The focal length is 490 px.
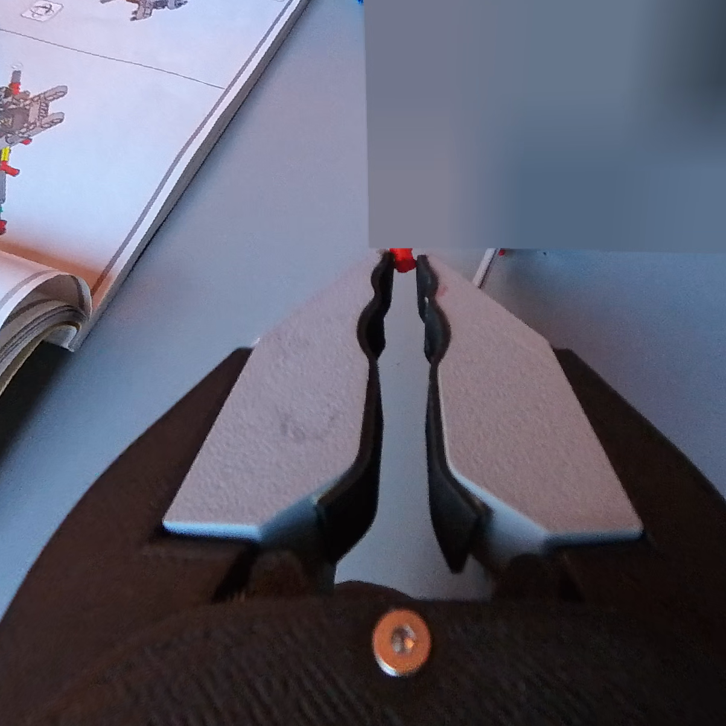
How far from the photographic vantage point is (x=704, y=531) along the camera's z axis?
0.208 feet

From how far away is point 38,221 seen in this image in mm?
210

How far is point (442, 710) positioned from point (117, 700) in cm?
3.0

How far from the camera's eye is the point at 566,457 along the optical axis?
0.074 m

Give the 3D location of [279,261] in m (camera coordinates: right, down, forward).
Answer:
(-0.033, -0.045, 0.204)

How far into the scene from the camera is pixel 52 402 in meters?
0.190

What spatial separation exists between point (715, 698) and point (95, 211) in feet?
0.785

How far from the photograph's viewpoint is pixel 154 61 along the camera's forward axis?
0.238 metres

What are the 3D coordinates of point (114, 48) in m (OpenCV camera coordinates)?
(-0.125, -0.163, 0.242)

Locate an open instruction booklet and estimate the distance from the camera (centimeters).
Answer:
[35,75], 23.8 centimeters

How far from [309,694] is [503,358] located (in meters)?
0.060

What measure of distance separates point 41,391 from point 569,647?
7.73 inches

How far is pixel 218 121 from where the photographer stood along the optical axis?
0.729ft

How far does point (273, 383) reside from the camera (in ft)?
0.297

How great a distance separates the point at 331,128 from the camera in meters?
0.226
